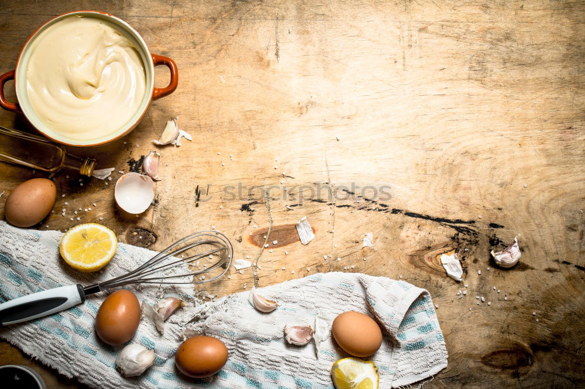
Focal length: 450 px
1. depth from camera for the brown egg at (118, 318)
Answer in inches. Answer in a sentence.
Measured from the camera, the brown egg at (118, 318) is 16.6 in away.
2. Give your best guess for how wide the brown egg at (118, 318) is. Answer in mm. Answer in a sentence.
The real-world width of the brown egg at (118, 318) is close to 40 mm.
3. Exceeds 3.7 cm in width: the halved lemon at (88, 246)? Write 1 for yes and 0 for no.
1
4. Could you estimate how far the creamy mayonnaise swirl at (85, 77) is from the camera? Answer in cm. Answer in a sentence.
The creamy mayonnaise swirl at (85, 77) lies at roughly 42.5 cm from the camera.
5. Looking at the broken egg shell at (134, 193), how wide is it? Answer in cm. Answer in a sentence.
The estimated width of the broken egg shell at (134, 193) is 4.2 cm.
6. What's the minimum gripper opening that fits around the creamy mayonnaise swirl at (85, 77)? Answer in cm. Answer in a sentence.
From the image, the width of the creamy mayonnaise swirl at (85, 77) is estimated at 11.4 cm.
